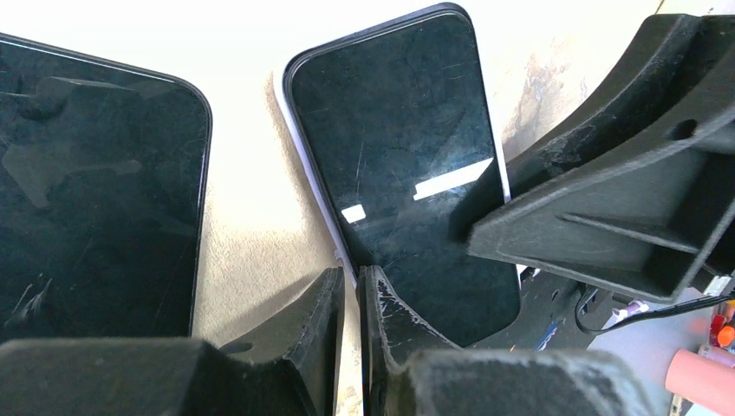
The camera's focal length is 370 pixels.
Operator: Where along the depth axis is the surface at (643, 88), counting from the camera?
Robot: 15.3 centimeters or so.
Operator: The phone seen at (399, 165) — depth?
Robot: Approximately 14.1 centimeters.
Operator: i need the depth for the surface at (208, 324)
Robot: 13.5 centimeters, roughly.
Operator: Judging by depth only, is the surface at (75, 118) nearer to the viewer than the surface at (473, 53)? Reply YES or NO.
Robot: YES
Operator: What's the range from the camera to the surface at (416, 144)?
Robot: I'd say 14.1 centimeters.
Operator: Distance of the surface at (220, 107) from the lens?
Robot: 12.3 centimeters or so.
